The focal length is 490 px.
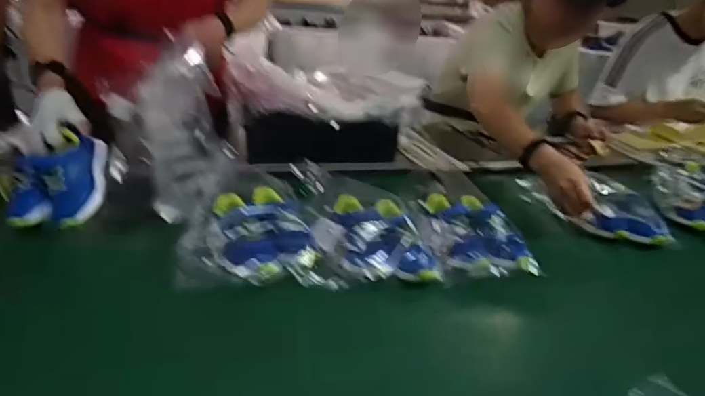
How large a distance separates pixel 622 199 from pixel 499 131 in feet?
1.013

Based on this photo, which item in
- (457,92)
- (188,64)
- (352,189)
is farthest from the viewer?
(457,92)

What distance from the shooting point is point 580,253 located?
1.079 m

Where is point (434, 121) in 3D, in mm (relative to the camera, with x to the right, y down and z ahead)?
(269, -249, 1612)

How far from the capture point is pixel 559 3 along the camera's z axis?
118.8 cm

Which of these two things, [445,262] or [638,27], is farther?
[638,27]

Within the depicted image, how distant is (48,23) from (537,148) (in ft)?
3.375

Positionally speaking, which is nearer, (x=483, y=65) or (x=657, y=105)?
(x=483, y=65)

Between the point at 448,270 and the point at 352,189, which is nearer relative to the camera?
the point at 448,270

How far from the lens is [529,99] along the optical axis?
1.523 metres

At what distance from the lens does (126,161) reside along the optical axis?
2.725ft

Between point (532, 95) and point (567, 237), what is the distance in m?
0.573

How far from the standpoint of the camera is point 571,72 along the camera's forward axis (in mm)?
1526

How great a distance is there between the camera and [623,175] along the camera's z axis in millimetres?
1270

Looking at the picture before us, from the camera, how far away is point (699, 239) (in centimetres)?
117.8

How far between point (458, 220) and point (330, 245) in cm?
23.1

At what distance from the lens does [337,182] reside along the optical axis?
952mm

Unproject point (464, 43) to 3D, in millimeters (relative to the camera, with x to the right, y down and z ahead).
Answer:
(318, -442, 1407)

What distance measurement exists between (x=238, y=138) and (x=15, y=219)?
0.503 meters

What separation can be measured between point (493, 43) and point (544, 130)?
40.1 cm

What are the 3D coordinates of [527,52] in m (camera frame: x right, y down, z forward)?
(0.526, -0.437, 1.481)

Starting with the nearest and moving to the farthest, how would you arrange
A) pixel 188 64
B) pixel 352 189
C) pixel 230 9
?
pixel 188 64 → pixel 352 189 → pixel 230 9

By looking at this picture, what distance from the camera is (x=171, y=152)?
840 millimetres
